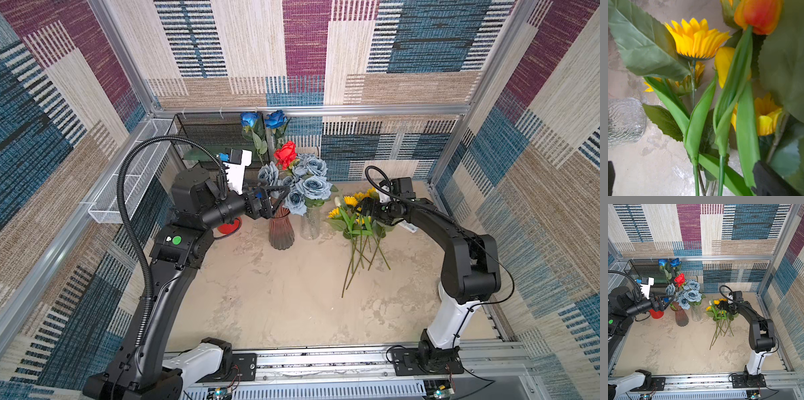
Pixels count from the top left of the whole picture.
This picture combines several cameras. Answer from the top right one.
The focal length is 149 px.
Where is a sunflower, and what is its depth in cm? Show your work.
Pixel: (697, 38)
Endpoints: (674, 39), (729, 37)
Apparent size = √((729 − 674)² + (39 − 37)²) = 55 px
Actual size ≈ 5.7 cm
Depth = focal length × actual size ÷ apparent size = 149 × 5.7 ÷ 55 = 15.4 cm
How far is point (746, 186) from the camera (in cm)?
14.4
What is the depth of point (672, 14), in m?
0.266
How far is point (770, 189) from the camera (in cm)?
7.8
